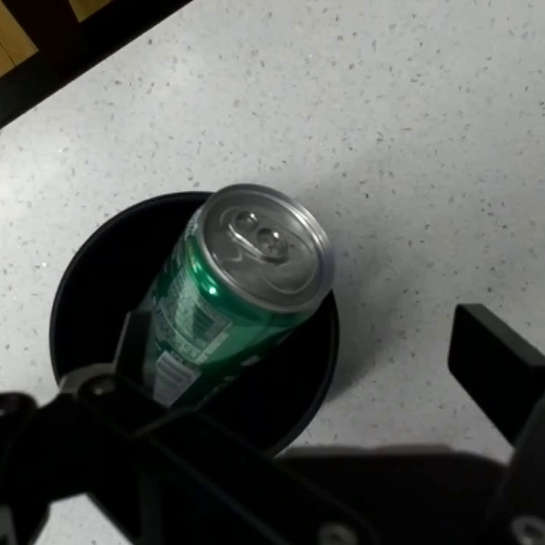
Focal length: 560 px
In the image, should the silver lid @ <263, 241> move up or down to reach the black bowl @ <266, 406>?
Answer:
down
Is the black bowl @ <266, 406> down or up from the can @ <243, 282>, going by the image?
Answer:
down
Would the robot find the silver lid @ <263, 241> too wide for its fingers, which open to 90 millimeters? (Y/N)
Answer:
N
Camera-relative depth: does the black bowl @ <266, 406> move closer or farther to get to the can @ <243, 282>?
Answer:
closer
